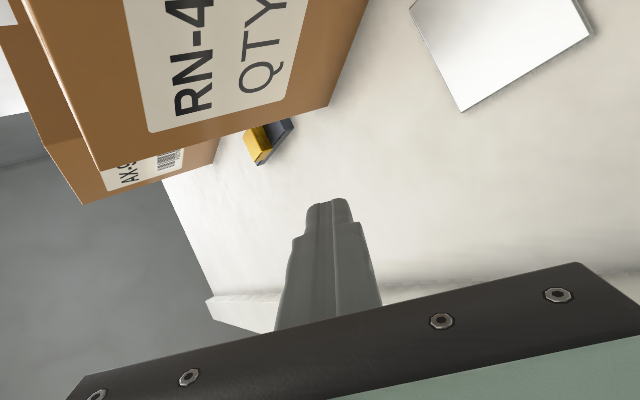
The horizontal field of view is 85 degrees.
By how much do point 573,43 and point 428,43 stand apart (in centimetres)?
10.6

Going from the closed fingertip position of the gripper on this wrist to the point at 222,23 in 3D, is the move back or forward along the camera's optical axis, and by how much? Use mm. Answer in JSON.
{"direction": "forward", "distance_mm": 75}

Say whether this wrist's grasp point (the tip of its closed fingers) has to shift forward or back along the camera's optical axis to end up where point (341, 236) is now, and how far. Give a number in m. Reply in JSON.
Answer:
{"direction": "back", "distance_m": 0.050}

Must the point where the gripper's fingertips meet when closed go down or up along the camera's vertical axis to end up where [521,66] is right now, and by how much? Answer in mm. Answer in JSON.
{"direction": "up", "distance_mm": 103}

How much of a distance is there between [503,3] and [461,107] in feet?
0.252

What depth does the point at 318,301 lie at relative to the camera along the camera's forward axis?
0.331ft

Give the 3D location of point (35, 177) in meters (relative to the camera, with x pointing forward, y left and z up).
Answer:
(2.298, 1.868, 0.148)

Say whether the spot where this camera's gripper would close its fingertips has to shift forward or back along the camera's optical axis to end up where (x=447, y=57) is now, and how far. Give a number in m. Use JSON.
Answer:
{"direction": "forward", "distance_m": 0.095}

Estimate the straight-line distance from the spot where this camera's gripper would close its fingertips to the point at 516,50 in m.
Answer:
0.178

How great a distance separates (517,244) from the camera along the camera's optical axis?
29.6cm

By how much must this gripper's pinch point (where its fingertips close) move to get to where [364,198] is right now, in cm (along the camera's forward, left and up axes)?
(26.2, -5.0, 1.3)

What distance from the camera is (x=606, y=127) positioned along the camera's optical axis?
217 mm

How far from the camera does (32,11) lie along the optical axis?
190 millimetres

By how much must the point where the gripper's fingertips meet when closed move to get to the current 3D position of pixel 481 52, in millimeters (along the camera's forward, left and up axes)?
(72, -112, 120)

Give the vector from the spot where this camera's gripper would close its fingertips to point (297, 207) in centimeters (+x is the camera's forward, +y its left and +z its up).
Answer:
(43.1, 4.6, -0.2)

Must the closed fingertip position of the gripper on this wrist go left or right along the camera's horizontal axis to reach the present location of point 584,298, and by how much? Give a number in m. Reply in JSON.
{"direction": "right", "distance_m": 0.039}

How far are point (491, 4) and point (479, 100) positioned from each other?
0.065 meters

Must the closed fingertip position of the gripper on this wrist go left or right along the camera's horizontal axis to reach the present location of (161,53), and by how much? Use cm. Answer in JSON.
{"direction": "left", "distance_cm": 12.1}

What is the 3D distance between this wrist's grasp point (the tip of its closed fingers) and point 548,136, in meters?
0.175

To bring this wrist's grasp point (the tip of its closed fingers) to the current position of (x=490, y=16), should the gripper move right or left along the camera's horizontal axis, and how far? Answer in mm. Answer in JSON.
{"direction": "right", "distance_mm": 112}
